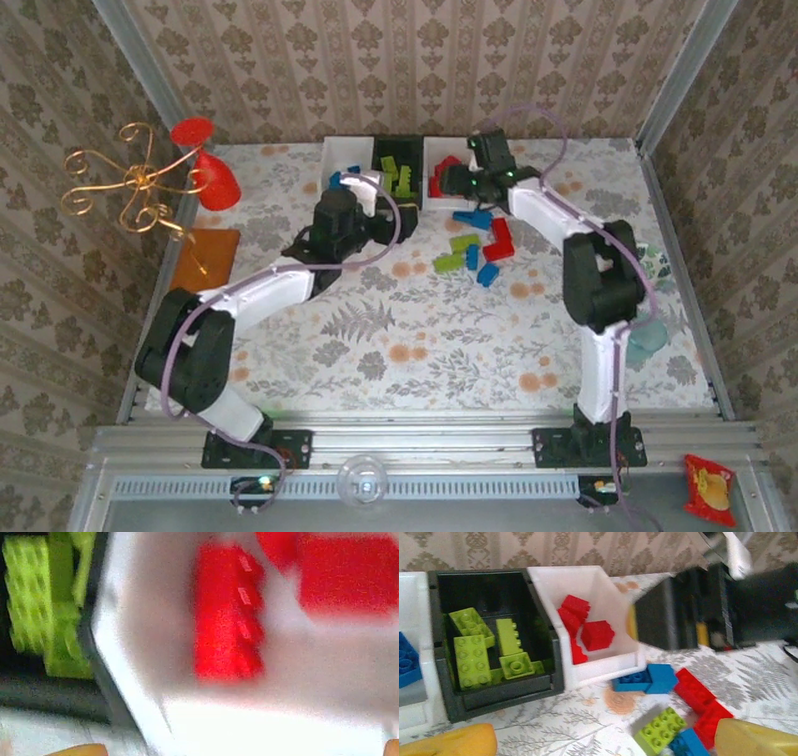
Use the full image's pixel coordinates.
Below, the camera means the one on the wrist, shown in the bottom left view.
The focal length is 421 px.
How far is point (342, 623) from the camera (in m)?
0.202
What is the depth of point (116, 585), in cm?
16.1
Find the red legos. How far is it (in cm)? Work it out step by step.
Pixel: (227, 609)
Edge pixels: (228, 545), (228, 680)
Apparent size = 680 - 545 = 135 px
True size ≈ 6.2 cm
Distance = focal length * true size / apparent size = 421 * 6.2 / 135 = 19.3 cm
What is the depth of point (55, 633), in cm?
22.4
